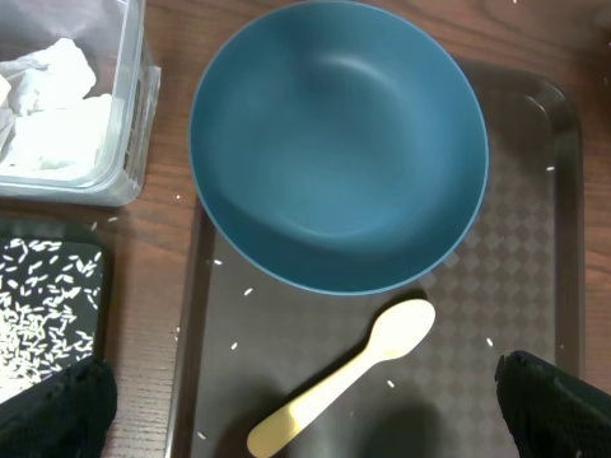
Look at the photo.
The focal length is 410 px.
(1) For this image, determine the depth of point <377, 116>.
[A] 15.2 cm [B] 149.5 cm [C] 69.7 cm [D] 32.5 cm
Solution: D
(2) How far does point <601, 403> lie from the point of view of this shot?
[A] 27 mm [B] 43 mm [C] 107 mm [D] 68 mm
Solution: D
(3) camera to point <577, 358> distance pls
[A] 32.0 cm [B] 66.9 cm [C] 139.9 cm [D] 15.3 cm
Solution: A
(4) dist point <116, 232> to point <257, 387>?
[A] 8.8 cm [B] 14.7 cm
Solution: B
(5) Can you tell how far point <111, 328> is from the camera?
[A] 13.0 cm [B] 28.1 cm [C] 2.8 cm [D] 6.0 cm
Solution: B
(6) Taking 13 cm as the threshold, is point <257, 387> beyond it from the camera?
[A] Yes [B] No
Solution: A
